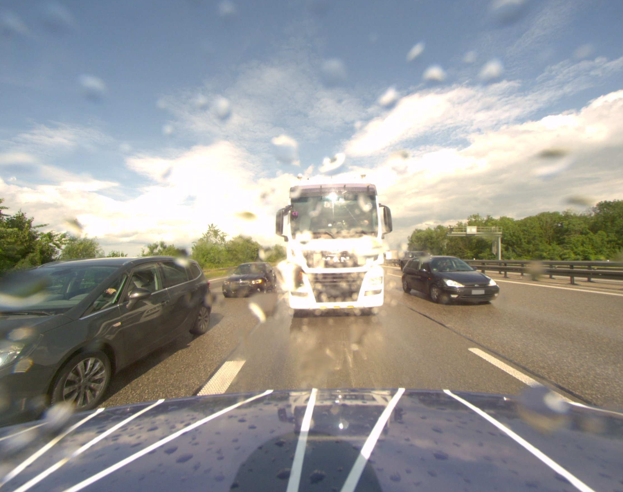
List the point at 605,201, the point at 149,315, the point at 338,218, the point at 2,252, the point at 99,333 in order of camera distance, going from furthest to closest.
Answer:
the point at 605,201 > the point at 2,252 > the point at 338,218 > the point at 149,315 > the point at 99,333

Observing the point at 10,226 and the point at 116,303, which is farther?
the point at 10,226

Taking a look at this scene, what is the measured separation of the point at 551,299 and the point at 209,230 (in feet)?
168

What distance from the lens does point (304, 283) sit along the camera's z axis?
6.58 meters

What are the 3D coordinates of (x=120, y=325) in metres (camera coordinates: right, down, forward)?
(-2.34, 0.98, 3.13)

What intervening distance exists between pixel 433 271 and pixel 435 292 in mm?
2195

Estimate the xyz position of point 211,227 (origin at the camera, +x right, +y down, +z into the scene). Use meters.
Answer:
(-19.28, -3.54, 50.15)

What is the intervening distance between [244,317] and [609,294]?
500 inches

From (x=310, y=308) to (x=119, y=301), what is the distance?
3.83 metres

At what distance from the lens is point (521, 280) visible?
14.5 m

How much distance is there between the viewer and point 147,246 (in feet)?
83.3

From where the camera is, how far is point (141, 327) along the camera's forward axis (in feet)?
11.3

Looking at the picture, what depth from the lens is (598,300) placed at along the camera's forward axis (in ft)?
26.0

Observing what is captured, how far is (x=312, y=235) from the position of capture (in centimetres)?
736

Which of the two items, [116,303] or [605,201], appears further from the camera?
[605,201]

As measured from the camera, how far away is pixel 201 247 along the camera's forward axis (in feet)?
121

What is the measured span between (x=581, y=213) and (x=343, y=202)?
4280 inches

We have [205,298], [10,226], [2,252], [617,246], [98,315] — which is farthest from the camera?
[617,246]

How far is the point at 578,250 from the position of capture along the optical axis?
67.7 m

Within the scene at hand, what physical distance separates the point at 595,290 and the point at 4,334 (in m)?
15.9

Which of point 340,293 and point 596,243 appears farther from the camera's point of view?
point 596,243

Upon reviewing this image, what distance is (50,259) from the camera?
1601 centimetres

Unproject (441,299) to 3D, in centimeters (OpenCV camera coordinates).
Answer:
(394, 162, 760)
